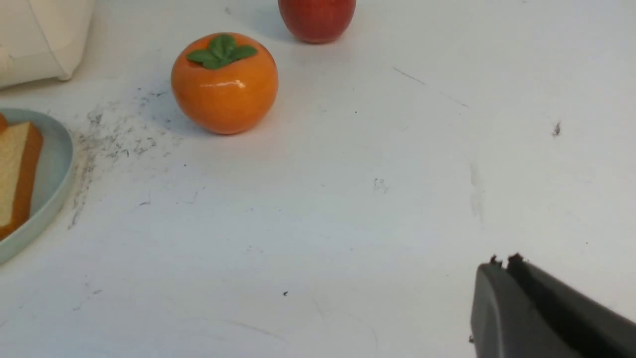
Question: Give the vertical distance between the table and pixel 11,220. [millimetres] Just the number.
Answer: 19

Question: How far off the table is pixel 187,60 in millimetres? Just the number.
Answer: 56

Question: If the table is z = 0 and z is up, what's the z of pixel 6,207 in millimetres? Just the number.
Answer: 20

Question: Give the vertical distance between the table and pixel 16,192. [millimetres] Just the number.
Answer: 19

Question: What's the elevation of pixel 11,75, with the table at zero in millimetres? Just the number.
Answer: 28

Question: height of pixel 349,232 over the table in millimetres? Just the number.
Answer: 0

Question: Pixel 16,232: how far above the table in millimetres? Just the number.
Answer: 18

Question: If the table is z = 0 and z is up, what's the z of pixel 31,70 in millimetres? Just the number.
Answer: 28

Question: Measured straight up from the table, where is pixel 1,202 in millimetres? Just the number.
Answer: 20

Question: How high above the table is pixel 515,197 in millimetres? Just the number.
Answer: 0

